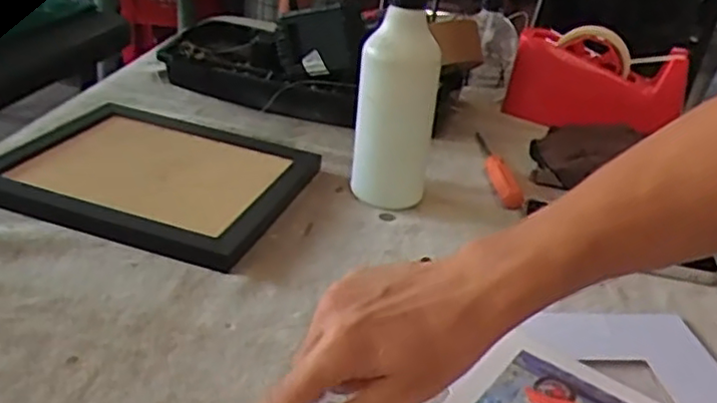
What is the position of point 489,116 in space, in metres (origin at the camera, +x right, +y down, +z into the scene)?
(0.161, -0.104, 0.838)

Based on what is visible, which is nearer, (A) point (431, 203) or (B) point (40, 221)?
(B) point (40, 221)

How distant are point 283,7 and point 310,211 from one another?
2.315 metres

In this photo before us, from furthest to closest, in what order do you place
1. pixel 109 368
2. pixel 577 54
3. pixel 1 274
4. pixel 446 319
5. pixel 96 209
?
pixel 577 54
pixel 96 209
pixel 1 274
pixel 109 368
pixel 446 319

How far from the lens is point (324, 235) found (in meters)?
0.573

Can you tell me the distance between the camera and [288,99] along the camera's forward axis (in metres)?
0.777

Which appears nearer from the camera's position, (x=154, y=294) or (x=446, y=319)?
(x=446, y=319)

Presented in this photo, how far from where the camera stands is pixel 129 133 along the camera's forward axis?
25.78 inches

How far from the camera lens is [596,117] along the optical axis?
0.842 metres

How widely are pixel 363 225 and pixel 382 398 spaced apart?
0.907 ft

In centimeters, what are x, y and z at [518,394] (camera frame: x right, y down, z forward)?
(9.8, 11.8, 42.1)

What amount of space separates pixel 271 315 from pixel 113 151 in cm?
25.6

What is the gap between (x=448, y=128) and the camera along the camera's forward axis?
792mm

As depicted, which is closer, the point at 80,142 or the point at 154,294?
the point at 154,294

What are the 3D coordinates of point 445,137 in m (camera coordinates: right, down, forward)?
(0.101, -0.074, 0.793)

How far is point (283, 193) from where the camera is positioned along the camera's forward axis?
59.7 cm

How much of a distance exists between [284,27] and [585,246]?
20.50 inches

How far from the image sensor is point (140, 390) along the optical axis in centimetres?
39.8

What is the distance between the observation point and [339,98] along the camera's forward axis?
781 millimetres

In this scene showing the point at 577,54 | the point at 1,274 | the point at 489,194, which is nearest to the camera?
the point at 1,274

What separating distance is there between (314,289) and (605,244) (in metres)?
0.223

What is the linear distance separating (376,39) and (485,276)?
0.954 feet

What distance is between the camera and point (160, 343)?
43.1 centimetres
